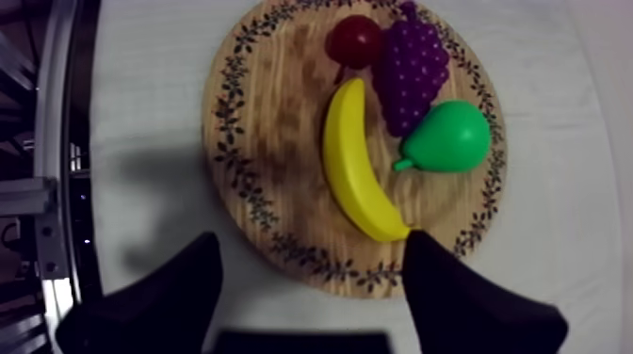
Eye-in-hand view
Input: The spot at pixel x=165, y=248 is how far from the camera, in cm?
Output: 25.7 cm
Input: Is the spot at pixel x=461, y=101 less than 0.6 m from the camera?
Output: yes
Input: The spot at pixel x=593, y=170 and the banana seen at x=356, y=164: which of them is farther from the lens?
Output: the spot at pixel x=593, y=170
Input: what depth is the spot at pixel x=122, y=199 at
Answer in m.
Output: 0.251 m
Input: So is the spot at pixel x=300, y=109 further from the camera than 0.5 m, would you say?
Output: no
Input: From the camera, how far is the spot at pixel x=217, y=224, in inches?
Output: 10.7 in
